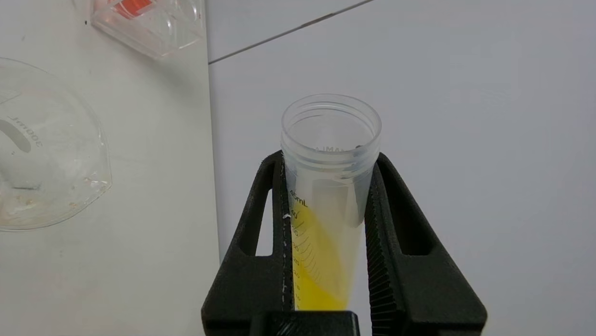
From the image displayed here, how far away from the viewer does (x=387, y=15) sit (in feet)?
1.207

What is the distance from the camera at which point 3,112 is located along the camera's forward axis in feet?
0.720

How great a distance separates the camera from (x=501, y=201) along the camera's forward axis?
29.7cm

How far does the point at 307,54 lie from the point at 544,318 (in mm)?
373

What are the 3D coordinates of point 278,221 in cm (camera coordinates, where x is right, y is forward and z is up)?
(-0.6, 9.7, -1.7)

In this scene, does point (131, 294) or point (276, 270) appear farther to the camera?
point (131, 294)

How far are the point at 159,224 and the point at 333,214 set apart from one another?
0.270 meters

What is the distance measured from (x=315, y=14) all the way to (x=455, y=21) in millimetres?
170

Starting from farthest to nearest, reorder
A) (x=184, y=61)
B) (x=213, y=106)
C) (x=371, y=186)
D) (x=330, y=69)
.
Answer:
(x=213, y=106) > (x=184, y=61) > (x=330, y=69) > (x=371, y=186)

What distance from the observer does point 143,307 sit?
291mm

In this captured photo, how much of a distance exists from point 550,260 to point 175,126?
0.413 meters

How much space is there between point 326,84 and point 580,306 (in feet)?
1.078

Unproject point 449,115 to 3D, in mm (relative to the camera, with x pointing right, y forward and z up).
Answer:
(158, 327, 54)

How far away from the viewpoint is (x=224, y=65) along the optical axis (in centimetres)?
46.0

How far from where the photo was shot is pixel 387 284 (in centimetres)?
7.9

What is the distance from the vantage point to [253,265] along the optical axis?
0.265 ft

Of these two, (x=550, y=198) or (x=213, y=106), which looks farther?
(x=213, y=106)

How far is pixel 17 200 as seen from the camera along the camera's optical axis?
219mm

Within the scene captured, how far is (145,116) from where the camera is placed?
34.1 centimetres

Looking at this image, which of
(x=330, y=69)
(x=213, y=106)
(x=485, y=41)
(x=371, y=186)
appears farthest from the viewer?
(x=213, y=106)

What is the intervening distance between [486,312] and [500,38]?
0.341 metres

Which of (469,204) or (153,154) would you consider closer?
(469,204)

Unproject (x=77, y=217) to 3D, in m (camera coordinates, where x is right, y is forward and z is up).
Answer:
(-0.181, 0.254, -0.041)
